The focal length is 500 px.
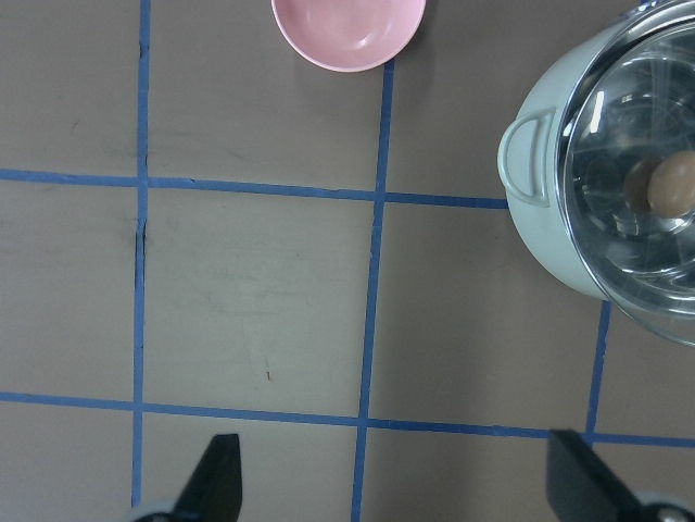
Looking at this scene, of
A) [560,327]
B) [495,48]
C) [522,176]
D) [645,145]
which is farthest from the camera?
[560,327]

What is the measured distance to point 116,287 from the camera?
1.689 feet

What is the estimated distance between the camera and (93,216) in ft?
1.662

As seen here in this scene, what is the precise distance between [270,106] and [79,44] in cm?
19.5

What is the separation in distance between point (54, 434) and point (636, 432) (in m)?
0.617

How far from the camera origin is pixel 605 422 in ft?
1.721

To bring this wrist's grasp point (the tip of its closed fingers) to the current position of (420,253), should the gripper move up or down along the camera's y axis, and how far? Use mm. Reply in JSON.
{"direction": "up", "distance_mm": 65}

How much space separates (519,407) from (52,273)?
1.647ft

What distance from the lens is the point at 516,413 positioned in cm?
52.5

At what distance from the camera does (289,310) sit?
1.691 feet

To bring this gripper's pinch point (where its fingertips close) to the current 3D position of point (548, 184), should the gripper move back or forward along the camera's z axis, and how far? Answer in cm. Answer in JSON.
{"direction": "forward", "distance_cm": 20.8}

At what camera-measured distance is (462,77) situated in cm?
48.6

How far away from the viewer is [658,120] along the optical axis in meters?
0.444

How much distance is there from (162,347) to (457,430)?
32.1 centimetres

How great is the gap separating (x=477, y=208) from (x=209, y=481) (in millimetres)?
427

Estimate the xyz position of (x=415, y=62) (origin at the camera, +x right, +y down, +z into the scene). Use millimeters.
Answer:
(61, -191, 485)

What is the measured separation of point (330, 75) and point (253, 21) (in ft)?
0.294

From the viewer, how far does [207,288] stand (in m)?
0.514

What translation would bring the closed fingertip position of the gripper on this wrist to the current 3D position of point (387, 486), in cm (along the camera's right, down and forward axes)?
(2.5, 18.4, 37.6)

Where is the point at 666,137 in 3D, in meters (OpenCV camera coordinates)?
(0.281, -0.109, 0.447)

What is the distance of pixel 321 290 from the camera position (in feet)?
1.682

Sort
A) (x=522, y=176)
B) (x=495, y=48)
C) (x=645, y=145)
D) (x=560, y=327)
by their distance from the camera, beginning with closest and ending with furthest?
1. (x=522, y=176)
2. (x=645, y=145)
3. (x=495, y=48)
4. (x=560, y=327)

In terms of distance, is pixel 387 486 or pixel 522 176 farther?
pixel 387 486

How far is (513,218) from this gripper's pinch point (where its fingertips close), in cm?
34.2

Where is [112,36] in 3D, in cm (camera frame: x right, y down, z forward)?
(-23.2, -21.6, 48.5)

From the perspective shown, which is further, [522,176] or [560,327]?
[560,327]
